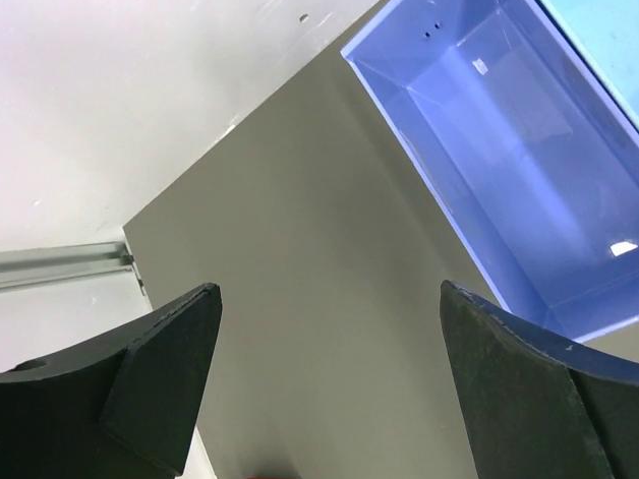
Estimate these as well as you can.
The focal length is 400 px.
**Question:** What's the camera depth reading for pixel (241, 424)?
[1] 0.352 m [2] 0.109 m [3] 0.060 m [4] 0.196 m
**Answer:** 1

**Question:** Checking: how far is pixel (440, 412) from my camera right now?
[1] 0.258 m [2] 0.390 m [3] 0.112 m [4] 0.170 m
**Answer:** 1

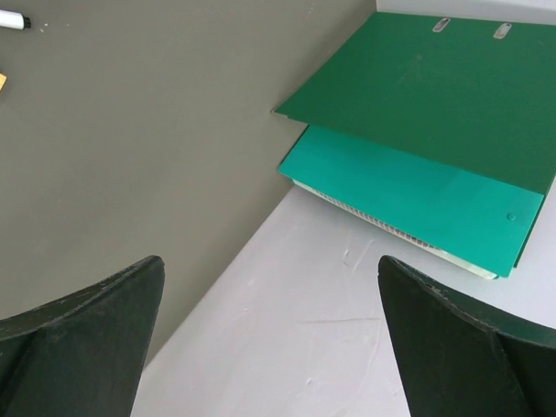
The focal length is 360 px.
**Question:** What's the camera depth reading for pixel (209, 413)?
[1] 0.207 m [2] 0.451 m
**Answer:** 2

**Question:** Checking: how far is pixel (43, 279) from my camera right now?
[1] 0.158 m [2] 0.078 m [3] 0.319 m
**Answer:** 3

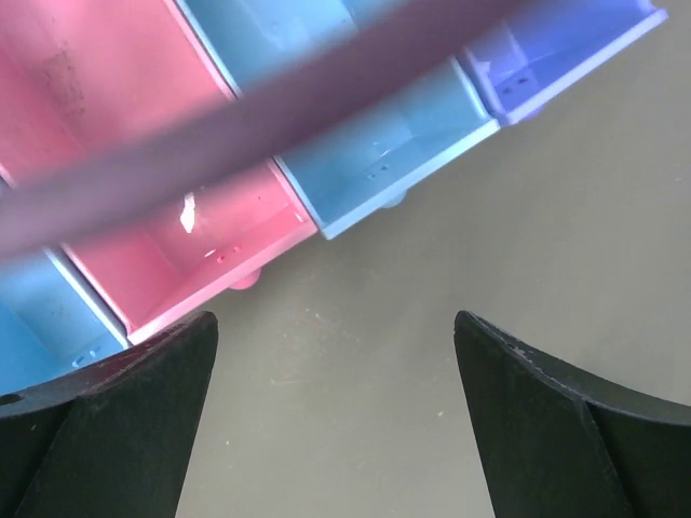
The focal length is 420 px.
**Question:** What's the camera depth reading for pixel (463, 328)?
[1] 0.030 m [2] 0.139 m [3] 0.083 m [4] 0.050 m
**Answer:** 2

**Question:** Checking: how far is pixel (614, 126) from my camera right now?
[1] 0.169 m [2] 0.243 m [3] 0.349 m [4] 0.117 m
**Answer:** 2

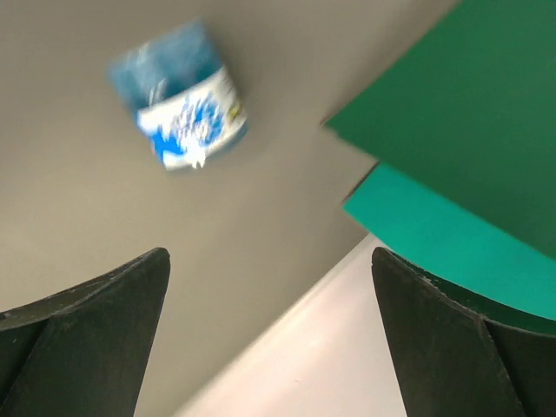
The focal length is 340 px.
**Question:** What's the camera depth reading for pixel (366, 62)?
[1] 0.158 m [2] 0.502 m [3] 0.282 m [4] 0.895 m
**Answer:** 3

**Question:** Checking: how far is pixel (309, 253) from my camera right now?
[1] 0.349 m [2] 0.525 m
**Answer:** 1

